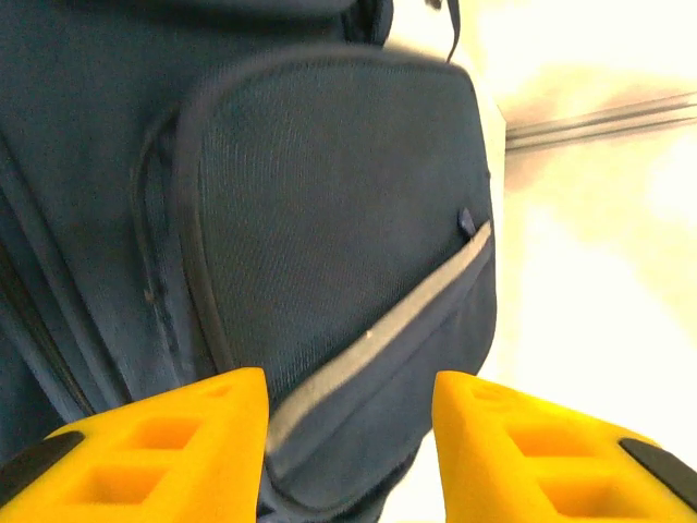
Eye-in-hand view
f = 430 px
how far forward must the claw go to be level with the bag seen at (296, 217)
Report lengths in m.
0.056

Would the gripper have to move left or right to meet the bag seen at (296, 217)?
left

